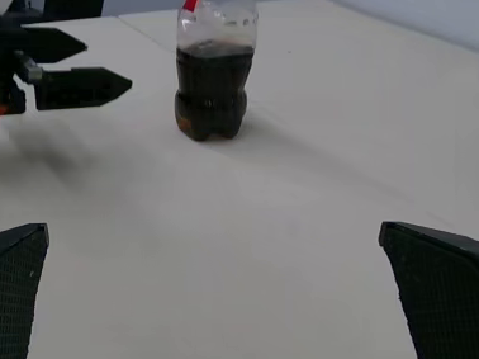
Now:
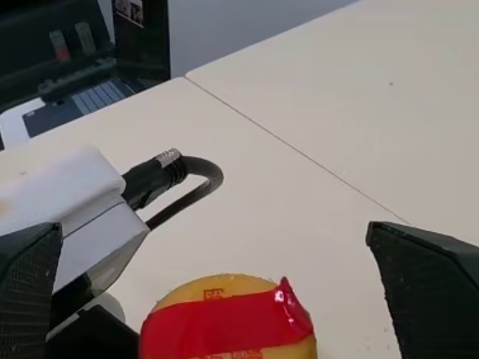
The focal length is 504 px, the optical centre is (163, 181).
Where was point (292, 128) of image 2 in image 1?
hidden
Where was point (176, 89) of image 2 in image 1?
[106, 24]
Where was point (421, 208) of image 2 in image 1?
[311, 122]
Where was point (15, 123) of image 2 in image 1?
out of view
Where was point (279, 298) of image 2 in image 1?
moved
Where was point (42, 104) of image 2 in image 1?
out of view
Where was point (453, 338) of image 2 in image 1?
on the gripper
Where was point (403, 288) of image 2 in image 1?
on the gripper
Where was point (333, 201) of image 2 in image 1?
hidden
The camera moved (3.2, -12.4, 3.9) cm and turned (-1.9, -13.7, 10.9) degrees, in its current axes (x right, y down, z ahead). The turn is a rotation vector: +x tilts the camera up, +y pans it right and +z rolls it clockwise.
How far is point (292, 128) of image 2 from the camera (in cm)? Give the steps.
Match in image 1: hidden, so can't triangulate
Estimated depth ≈ 52.0 cm
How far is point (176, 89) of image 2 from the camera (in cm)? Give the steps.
Match in image 1: (106, 24)
Lens distortion: small
Corrected for the turn = (106, 24) rotated by (1.9, 13.7, -10.9) degrees = (196, 9)
Shift in y = 9 - 89 = -80 px
Pixels from centre = 9 - 181 = -172 px
Depth = (focal length × move down - pixels from centre × move ahead) / shift = (504 × (-12.4) - (-172) × 3.9) / (-80) = (-6249.6 - (-670.8)) / (-80) = -5578.8 / (-80) = 69.7 cm
